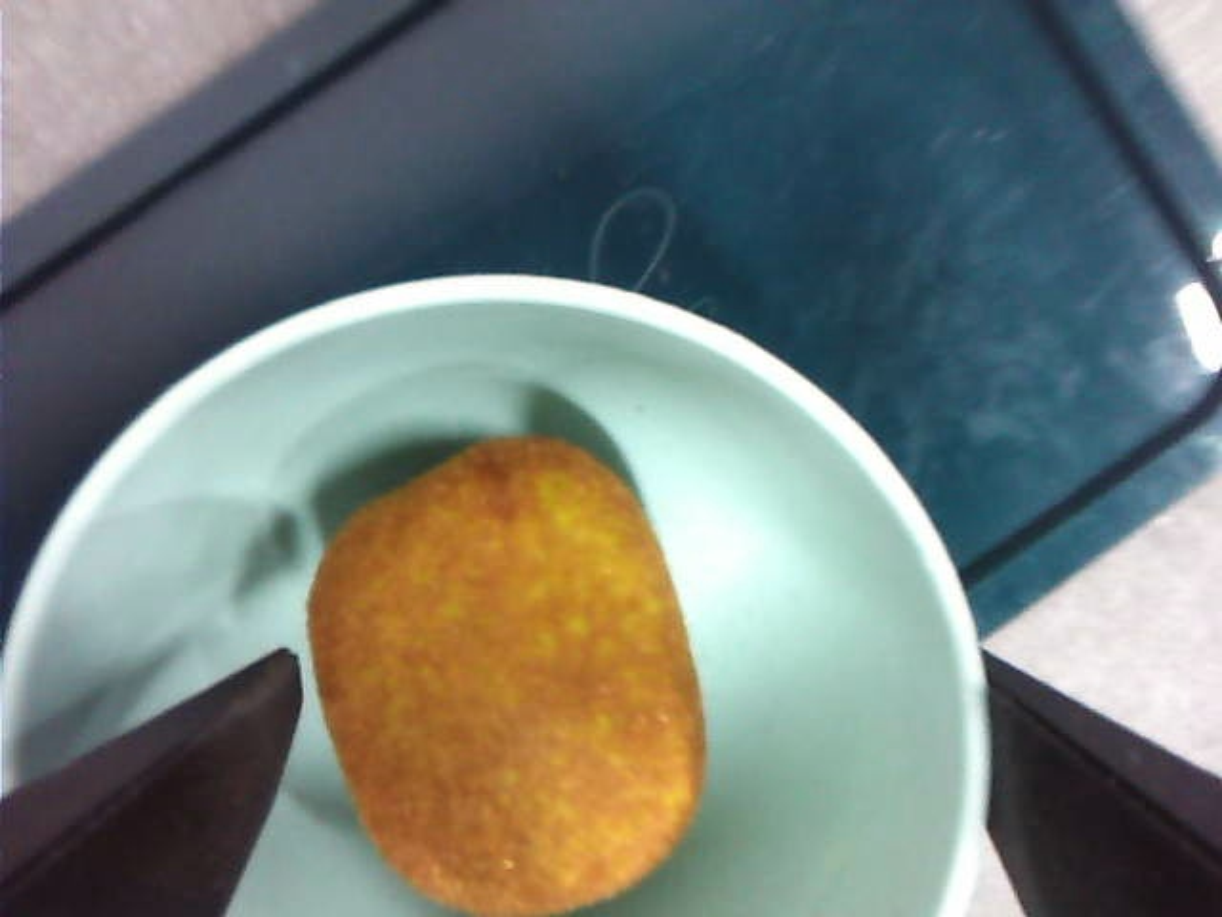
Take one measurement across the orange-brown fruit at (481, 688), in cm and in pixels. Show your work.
Actual size ~ 5.3 cm
Edges: (331, 736), (683, 626)
Apparent size = sqrt((683 - 331)**2 + (736 - 626)**2) = 369 px
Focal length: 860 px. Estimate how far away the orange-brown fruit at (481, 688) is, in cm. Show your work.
Depth = focal length * actual size / apparent size = 860 * 5.3 / 369 = 12.4 cm
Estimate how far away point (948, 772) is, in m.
0.114
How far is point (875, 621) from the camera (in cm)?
12.8
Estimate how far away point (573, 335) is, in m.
0.124
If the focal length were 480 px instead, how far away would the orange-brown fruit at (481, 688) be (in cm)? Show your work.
Depth = focal length * actual size / apparent size = 480 * 5.3 / 369 = 6.9 cm
